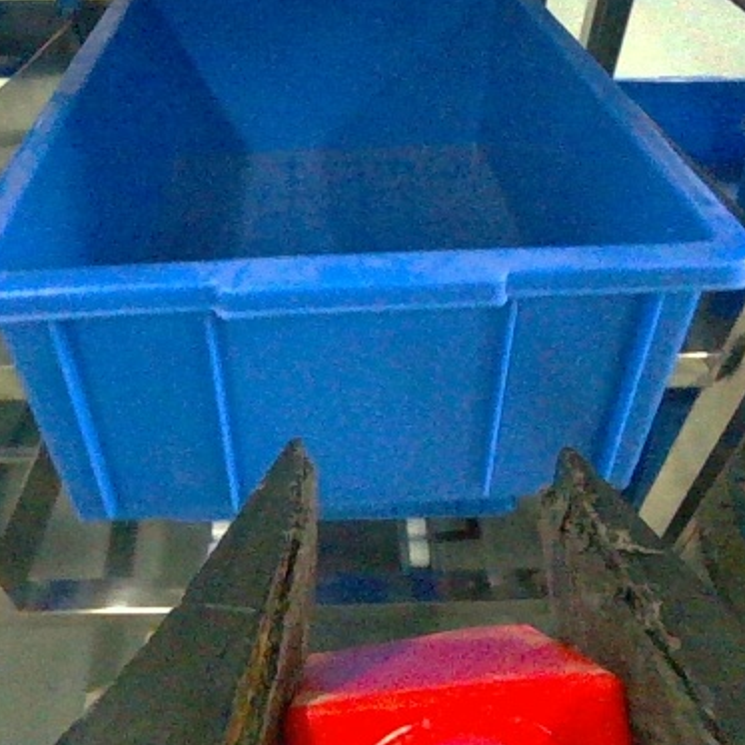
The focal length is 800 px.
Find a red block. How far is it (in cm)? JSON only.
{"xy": [462, 694], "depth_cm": 6.9}
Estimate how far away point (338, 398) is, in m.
0.378
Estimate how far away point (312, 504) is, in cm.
8.9
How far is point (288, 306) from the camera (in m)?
0.328
